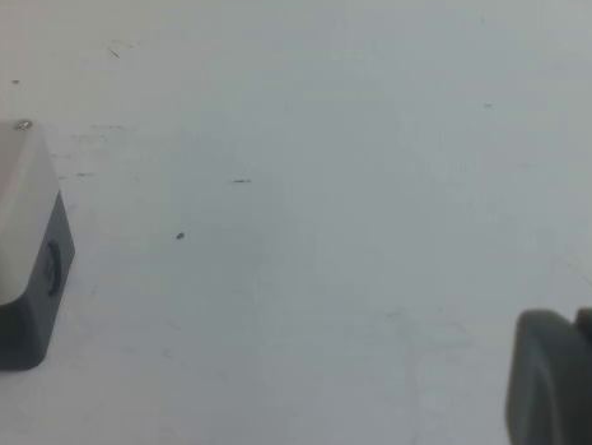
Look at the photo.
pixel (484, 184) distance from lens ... 36cm
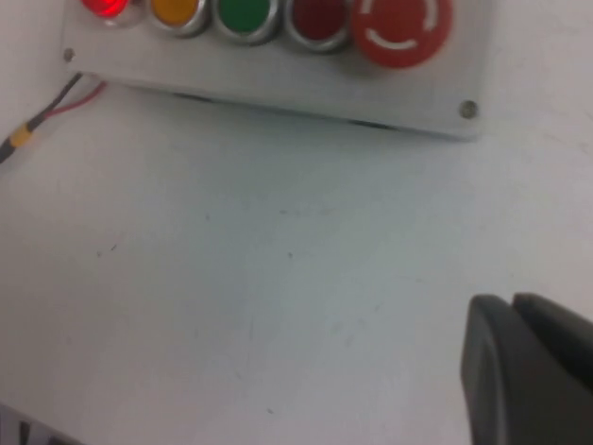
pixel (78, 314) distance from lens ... 37cm
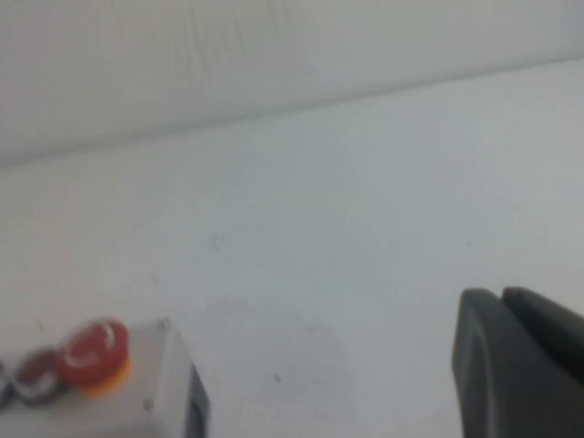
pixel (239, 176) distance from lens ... 62cm
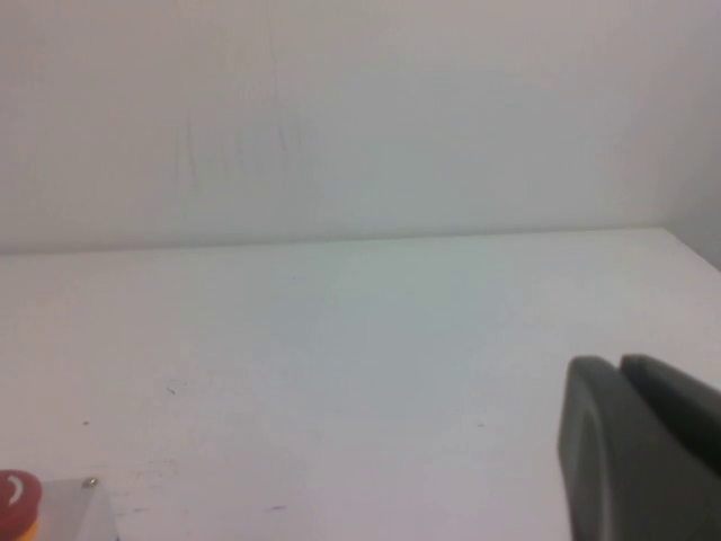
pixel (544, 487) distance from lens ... 38cm
